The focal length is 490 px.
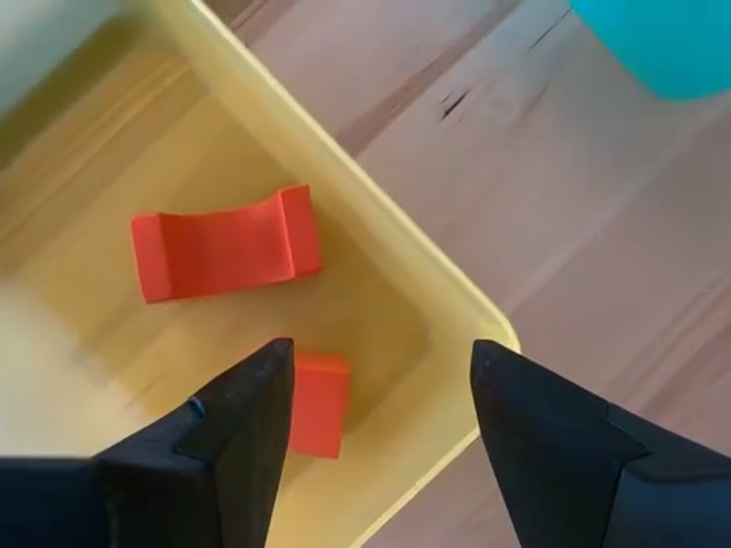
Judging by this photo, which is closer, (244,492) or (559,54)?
(244,492)

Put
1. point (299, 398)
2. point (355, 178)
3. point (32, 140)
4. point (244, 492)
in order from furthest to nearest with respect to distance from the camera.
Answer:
point (32, 140) → point (299, 398) → point (355, 178) → point (244, 492)

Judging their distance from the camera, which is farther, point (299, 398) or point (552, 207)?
point (552, 207)

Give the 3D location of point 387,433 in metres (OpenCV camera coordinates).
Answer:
(0.008, 0.063, 0.194)

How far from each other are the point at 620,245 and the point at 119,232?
0.20 m

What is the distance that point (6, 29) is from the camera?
153mm

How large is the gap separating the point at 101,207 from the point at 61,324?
49 millimetres

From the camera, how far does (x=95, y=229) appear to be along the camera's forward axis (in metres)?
0.19

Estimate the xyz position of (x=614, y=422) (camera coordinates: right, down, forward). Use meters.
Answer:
(0.035, 0.021, 0.071)

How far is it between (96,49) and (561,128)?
18.4 cm

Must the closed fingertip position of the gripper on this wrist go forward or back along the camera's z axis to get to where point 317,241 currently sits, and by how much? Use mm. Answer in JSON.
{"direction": "forward", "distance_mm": 54}

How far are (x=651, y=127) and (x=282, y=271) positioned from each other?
15.9 centimetres

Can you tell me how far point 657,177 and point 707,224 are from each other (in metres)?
0.03

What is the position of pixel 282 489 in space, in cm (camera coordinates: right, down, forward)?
(-3.3, 8.5, 19.1)

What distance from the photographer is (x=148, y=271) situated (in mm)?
158

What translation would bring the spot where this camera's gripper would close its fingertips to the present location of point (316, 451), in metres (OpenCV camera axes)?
(-0.022, 0.039, 0.053)

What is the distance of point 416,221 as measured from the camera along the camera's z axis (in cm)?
19.6

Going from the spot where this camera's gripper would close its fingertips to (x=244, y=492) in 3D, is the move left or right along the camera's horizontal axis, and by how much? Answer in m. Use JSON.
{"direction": "left", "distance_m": 0.022}

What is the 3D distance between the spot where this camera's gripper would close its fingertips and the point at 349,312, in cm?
8.6

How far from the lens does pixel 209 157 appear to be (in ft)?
0.63

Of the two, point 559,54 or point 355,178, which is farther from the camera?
point 559,54

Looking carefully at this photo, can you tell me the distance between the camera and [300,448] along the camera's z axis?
0.16m

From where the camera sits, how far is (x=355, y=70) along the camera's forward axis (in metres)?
0.20

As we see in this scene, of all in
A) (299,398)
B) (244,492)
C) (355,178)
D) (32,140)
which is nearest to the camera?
(244,492)

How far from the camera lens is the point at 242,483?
0.214ft

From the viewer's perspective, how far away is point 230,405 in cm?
7.2

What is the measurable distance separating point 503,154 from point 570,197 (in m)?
0.03
